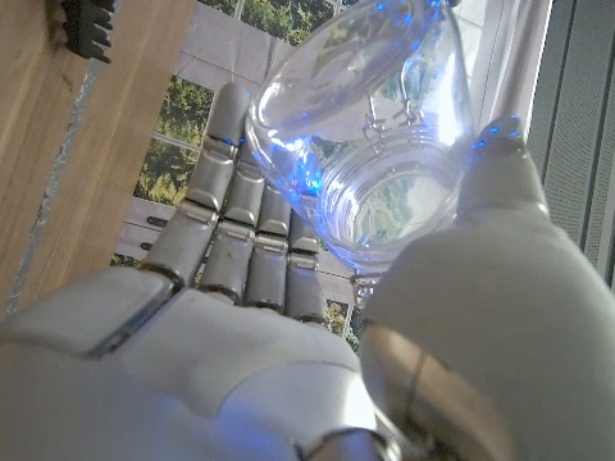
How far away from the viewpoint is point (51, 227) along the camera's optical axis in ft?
0.976

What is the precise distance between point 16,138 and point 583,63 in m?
1.966

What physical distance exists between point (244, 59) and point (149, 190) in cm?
30.9

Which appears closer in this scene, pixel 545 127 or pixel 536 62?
pixel 536 62

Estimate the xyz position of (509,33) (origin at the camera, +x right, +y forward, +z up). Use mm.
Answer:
(558, 803, 501)

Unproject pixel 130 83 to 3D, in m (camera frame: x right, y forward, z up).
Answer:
(-0.233, 0.387, 0.178)

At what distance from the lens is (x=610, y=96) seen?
1.187m

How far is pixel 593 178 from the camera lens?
45.31 inches

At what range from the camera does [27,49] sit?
20.6cm

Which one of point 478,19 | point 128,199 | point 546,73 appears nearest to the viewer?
point 128,199

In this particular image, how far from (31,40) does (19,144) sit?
0.069 meters

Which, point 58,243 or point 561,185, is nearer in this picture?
point 58,243

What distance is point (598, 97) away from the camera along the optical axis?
1.224m

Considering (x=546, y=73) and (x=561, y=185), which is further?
(x=546, y=73)

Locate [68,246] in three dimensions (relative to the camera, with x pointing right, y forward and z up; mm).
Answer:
(-284, 345, -18)

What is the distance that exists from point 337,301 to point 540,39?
89.0cm

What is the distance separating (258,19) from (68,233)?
1.712 ft

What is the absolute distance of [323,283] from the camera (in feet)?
2.119

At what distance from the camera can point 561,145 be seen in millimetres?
1302

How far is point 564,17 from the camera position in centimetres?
146.8

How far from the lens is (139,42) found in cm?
37.8

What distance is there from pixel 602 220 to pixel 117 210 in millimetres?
1564

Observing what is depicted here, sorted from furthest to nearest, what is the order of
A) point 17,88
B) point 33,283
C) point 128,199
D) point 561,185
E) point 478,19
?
point 561,185
point 478,19
point 128,199
point 33,283
point 17,88
